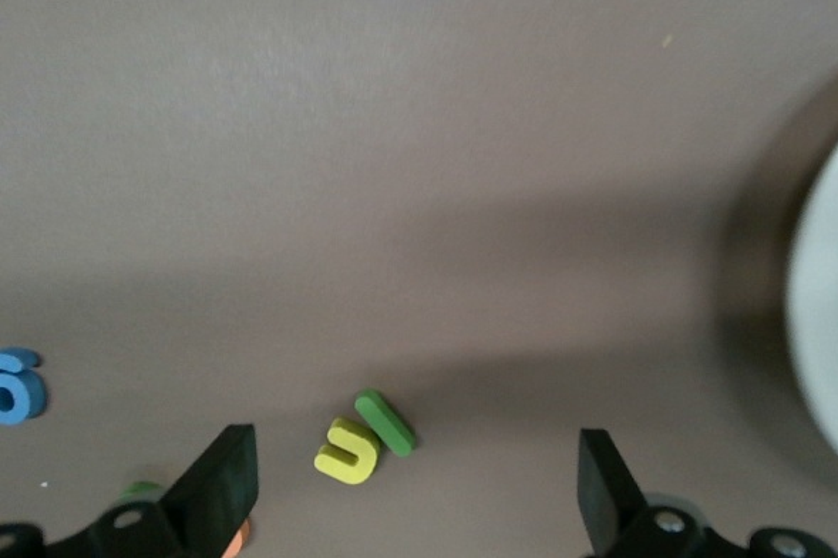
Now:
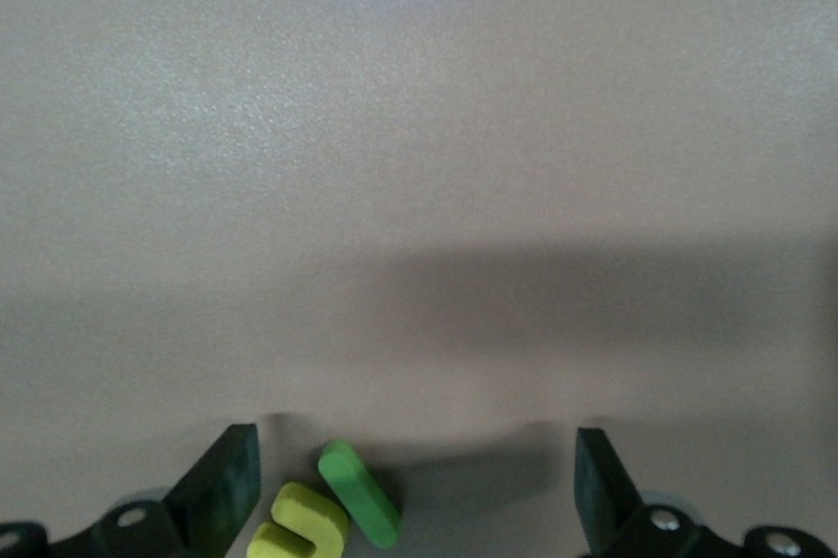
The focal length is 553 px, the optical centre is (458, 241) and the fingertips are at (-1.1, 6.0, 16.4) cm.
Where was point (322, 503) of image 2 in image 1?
[360, 430]
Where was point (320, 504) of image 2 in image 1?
[359, 430]
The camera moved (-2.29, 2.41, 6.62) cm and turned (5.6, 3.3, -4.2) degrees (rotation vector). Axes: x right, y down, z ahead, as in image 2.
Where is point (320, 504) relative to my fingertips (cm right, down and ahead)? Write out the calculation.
In image 1: (359, 430)
Lens distortion: small
Corrected for the turn = (359, 430) rotated by (-5.6, -3.3, 4.2) degrees = (305, 486)
Parallax in y = 486 - 504 = -18 px
Pixels from centre = 486 - 241 = 245 px
Depth = (focal length * move down - pixels from centre * move ahead) / parallax = (553 * 2.41 - 245 * 6.62) / (-18) = (1332.73 - 1621.9) / (-18) = -289.17 / (-18) = 16.1 cm
Right of the camera = (x - centre x) * depth / focal length = (320 - 458) * 16.1 / 553 = -4.0 cm
Down from the camera = (y - centre y) * depth / focal length = (504 - 241) * 16.1 / 553 = 7.7 cm
From the fingertips = (right, down, depth) - fingertips = (-4.0, 7.7, 16.1) - (-1.1, 6.0, 16.4) = (-2.9, 1.7, -0.3) cm
If I closed now, would that point be between the fingertips? maybe
